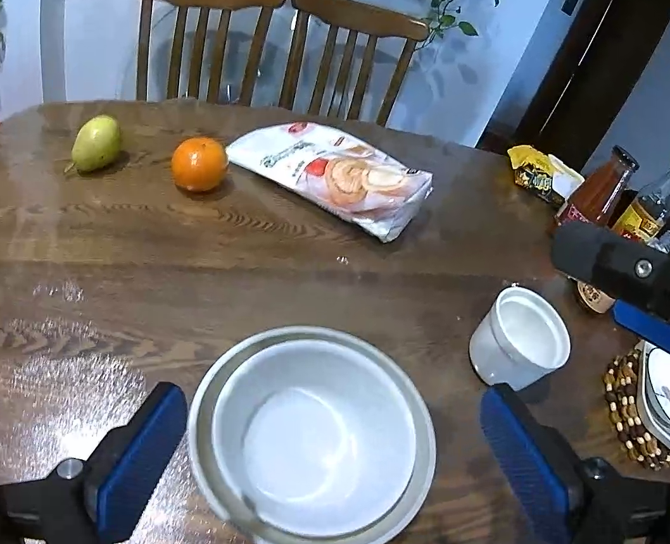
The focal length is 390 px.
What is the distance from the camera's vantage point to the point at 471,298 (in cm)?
39.2

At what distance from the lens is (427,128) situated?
1522 mm

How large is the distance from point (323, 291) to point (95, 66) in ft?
4.331

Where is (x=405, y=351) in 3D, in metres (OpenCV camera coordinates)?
(0.060, 0.068, 0.323)

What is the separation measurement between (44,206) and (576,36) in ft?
12.487

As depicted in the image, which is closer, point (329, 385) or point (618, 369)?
point (329, 385)

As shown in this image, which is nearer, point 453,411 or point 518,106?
point 453,411

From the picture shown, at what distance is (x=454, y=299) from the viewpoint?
384 mm

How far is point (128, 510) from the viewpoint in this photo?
0.228 ft

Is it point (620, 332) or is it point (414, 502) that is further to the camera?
point (620, 332)

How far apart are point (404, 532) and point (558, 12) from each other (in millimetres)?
3690

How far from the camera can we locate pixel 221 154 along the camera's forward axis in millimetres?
371

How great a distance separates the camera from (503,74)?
4.444 ft

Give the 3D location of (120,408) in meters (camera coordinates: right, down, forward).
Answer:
(-0.145, 0.092, 0.222)

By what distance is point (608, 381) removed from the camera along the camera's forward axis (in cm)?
35.8

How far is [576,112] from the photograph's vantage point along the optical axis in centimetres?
266.5

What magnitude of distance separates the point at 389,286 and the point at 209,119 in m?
0.347
